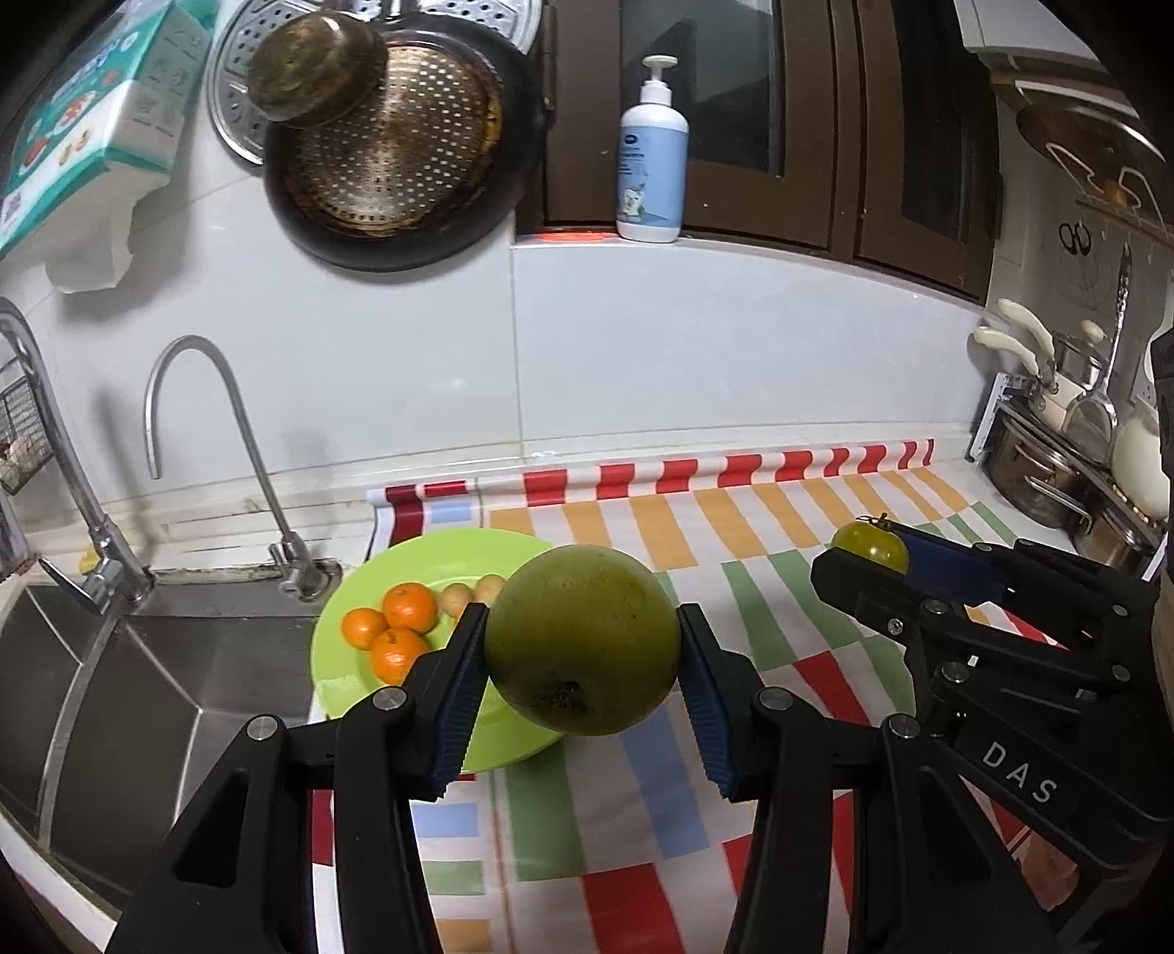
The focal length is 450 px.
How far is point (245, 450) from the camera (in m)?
0.369
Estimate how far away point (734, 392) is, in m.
0.437
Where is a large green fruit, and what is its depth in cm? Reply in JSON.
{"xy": [580, 634], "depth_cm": 9.1}
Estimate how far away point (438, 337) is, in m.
0.355
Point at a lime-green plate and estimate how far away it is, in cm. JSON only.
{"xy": [442, 558], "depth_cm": 36.5}
